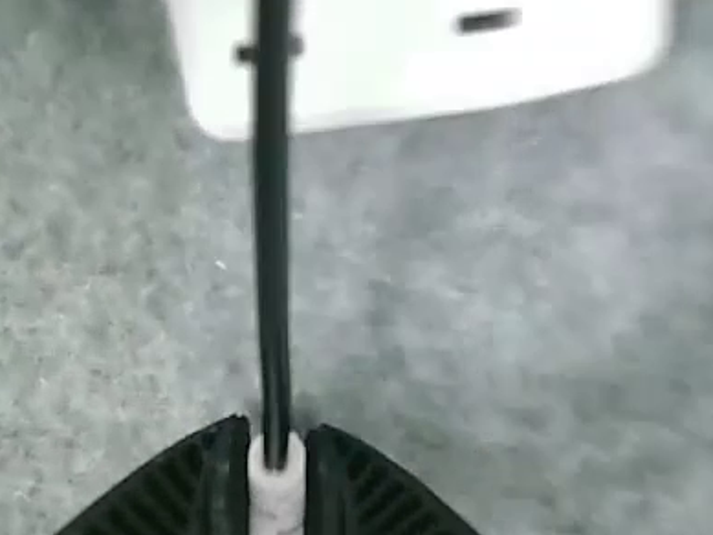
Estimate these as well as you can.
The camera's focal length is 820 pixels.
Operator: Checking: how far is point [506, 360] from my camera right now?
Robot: 4.7 inches.
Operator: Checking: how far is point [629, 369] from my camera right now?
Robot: 4.7 inches.
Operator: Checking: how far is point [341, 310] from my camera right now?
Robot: 4.6 inches.
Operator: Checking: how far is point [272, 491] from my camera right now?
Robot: 4.5 inches.
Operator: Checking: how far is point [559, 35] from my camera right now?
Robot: 3.3 inches.
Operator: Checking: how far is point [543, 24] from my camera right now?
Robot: 3.3 inches.
